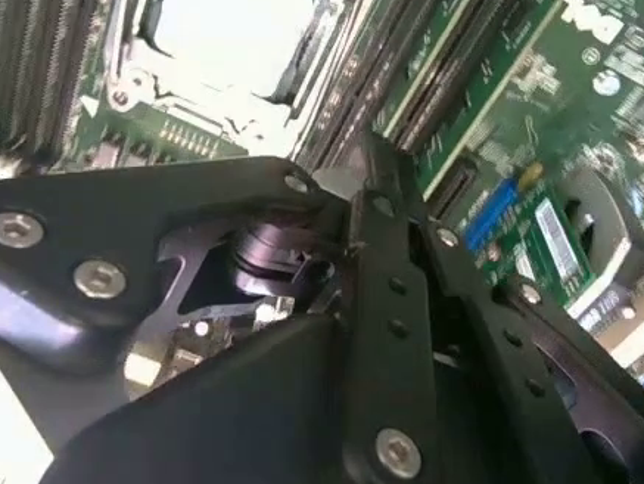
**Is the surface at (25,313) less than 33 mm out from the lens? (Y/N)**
N

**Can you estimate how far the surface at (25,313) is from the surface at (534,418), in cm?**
6.7

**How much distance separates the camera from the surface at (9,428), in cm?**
7.3

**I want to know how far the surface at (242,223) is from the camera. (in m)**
0.109

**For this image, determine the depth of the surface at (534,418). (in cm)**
8.1

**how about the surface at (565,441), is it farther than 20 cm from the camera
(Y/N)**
N

